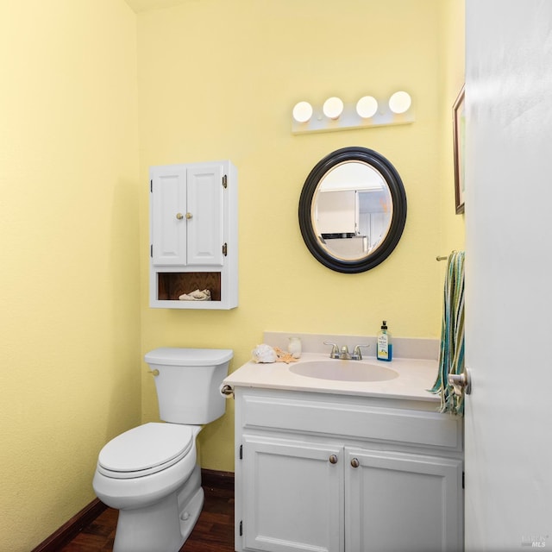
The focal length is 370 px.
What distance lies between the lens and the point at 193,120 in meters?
2.20

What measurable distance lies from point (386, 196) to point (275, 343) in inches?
39.0

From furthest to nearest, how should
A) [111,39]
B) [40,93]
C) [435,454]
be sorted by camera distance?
1. [111,39]
2. [40,93]
3. [435,454]

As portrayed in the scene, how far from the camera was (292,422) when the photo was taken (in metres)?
1.51

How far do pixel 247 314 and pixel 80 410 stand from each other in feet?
3.15

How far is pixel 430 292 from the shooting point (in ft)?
6.26

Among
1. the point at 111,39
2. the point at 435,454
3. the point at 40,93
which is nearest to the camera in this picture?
the point at 435,454

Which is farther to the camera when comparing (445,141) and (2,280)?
(445,141)

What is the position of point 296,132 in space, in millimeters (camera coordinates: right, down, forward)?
(111, -789, 2039)

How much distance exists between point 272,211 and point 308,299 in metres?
0.53

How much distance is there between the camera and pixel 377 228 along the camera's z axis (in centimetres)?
195

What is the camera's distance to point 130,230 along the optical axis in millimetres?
2211

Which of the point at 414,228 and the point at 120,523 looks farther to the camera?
the point at 414,228

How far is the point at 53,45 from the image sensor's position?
168cm

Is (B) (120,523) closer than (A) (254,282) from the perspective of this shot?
Yes

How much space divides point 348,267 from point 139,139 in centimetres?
150

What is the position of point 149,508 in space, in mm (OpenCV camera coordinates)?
(-526, 968, 1546)

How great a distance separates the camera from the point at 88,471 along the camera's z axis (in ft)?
6.09

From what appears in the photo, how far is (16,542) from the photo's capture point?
1469mm

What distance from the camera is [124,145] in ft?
7.11

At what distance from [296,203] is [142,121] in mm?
1104

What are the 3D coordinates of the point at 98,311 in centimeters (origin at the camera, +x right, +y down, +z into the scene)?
(-93, 19, 195)

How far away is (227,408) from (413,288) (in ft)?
4.02
